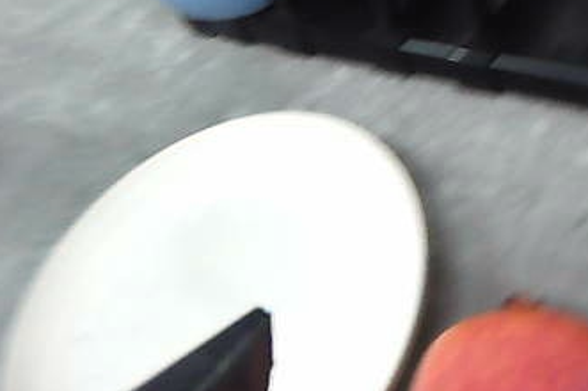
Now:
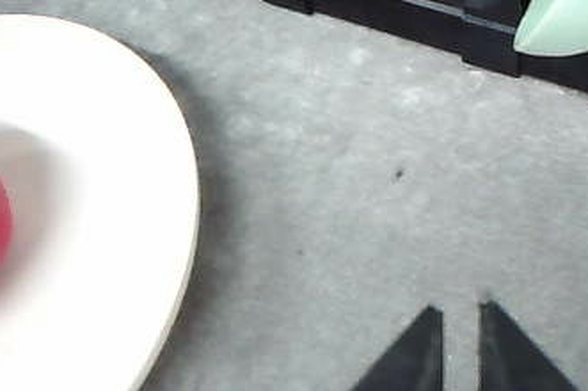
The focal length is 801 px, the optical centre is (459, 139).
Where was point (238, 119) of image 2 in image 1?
[447, 184]
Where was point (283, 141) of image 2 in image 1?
[485, 199]
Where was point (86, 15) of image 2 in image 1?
[320, 111]
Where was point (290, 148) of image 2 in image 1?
[491, 204]
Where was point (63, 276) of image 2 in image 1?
[317, 314]
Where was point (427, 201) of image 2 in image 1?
out of view
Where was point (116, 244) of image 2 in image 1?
[357, 287]
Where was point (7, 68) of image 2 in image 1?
[267, 155]
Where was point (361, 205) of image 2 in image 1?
[554, 247]
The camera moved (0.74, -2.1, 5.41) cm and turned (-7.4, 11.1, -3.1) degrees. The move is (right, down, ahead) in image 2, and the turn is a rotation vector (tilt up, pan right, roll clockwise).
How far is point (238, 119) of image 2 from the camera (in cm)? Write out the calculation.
Same point in image 1: (447, 184)
Lens distortion: small
With the camera's turn undone = (447, 184) rotated by (7.4, -11.1, 3.1) degrees = (289, 75)
Parallax in x = 289 − 238 = 51 px
Pixels from centre = 289 − 459 = -170 px
Depth = (focal length × move right − pixels from centre × move ahead) / parallax = (801 × 0.74 − (-170) × 5.41) / 51 = (592.74 − (-919.7)) / 51 = 1512.44 / 51 = 29.7 cm
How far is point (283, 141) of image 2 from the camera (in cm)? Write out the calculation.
Same point in image 1: (485, 199)
Lens distortion: small
With the camera's turn undone = (485, 199) rotated by (7.4, -11.1, 3.1) degrees = (328, 92)
Parallax in y = 92 − 141 = -49 px
Pixels from centre = 92 − 139 = -47 px
Depth = (focal length × move down − pixels from centre × move ahead) / parallax = (801 × (-2.1) − (-47) × 5.41) / (-49) = (-1682.1 − (-254.27)) / (-49) = -1427.83 / (-49) = 29.1 cm
